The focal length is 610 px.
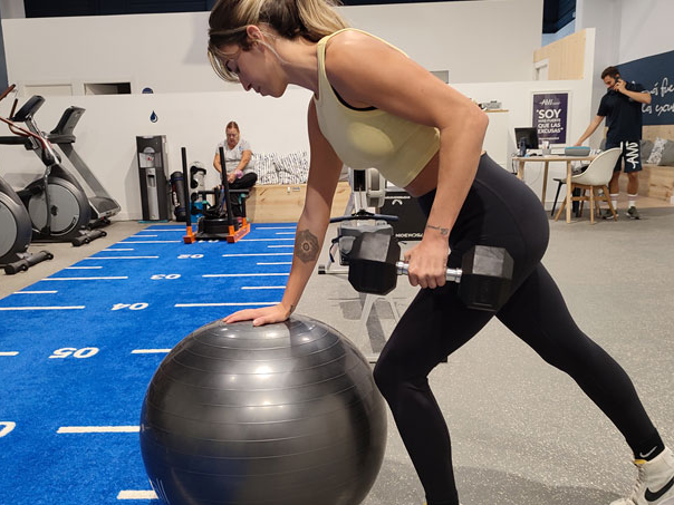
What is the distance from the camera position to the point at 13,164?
25.8ft

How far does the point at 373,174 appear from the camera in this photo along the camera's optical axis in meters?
3.90

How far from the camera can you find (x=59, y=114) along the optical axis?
7.90m

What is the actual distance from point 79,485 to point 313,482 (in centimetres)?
92

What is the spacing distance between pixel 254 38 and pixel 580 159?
655 cm

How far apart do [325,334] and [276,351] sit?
0.17 m

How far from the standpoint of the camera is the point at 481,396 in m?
2.51

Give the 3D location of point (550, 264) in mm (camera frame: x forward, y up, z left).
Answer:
(4931, -98, -1702)

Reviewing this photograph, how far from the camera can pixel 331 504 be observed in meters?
1.41

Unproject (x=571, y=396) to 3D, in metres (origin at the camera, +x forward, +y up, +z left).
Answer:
(2.50, -0.58, -0.95)

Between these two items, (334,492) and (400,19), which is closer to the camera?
(334,492)

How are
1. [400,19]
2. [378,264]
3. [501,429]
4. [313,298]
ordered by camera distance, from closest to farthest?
[378,264], [501,429], [313,298], [400,19]

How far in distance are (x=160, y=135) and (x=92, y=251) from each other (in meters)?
2.33

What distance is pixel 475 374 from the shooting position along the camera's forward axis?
2743 mm

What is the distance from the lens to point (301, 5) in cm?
124

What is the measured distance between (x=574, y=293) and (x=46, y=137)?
5506mm

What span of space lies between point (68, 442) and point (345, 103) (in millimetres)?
1659

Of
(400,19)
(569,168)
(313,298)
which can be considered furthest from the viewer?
(400,19)

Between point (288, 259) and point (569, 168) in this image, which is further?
point (569, 168)

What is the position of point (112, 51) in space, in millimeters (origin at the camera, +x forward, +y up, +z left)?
(10071, 3343, 3744)

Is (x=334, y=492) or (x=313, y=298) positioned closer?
(x=334, y=492)

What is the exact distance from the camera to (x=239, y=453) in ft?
4.27

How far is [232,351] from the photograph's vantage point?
4.65ft
